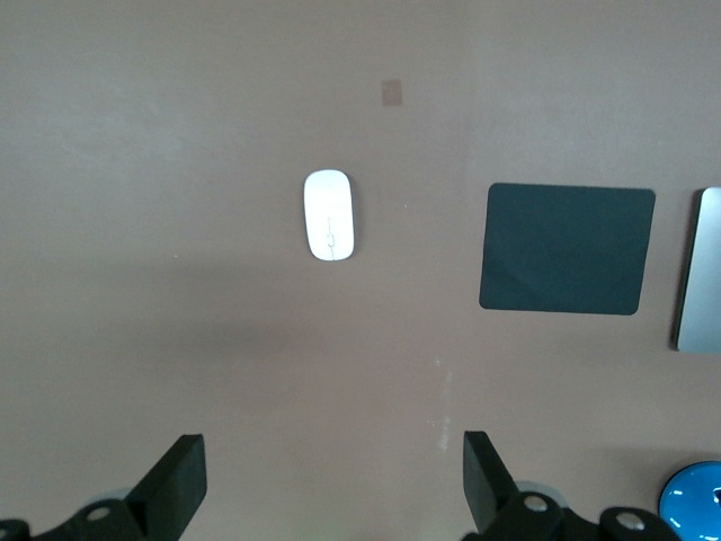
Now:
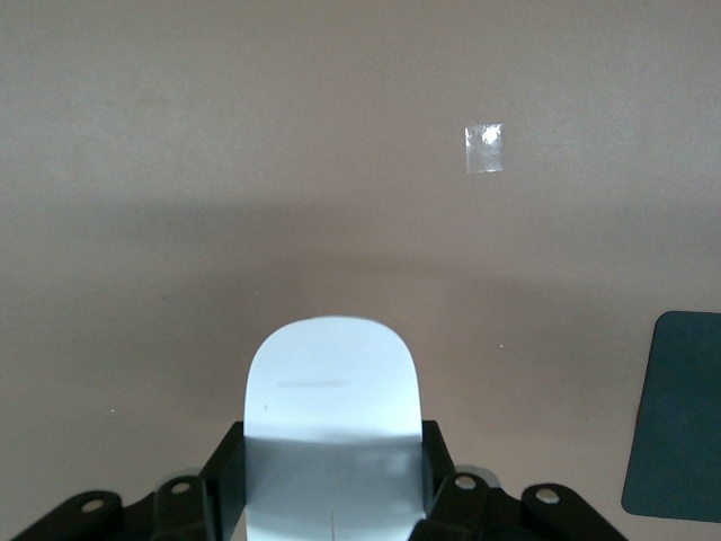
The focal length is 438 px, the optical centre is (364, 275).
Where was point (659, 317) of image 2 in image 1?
[490, 187]
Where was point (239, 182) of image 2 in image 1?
[258, 112]
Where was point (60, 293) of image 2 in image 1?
[148, 181]
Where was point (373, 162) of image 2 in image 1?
[332, 101]
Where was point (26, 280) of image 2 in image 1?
[127, 173]
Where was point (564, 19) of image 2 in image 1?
[429, 26]
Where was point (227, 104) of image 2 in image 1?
[252, 68]
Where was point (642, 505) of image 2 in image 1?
[491, 303]
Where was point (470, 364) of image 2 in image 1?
[389, 218]
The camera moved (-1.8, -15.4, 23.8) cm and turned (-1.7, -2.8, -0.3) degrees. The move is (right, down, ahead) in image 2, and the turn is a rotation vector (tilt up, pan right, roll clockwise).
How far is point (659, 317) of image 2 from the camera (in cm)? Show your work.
In image 1: (490, 187)
Lens distortion: small
Without the rotation = (490, 187) rotated by (1.7, 2.8, 0.3) degrees = (515, 173)
Parallax in x = 515 - 659 = -144 px
Pixels from centre = 515 - 364 = 151 px
Depth = (focal length × move right - pixels from centre × move ahead) / parallax = (438 × (-1.8) - 151 × 23.8) / (-144) = (-788.4 - 3593.8) / (-144) = -4382.2 / (-144) = 30.4 cm
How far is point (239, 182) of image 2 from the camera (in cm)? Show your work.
In image 1: (258, 112)
Lens distortion: small
Without the rotation = (258, 112) rotated by (1.7, 2.8, 0.3) degrees = (280, 98)
Parallax in y = 98 - 182 = -84 px
Pixels from centre = 98 - 275 = -177 px
Depth = (focal length × move down - pixels from centre × move ahead) / parallax = (438 × (-15.4) - (-177) × 23.8) / (-84) = (-6745.2 - (-4212.6)) / (-84) = -2532.6 / (-84) = 30.1 cm
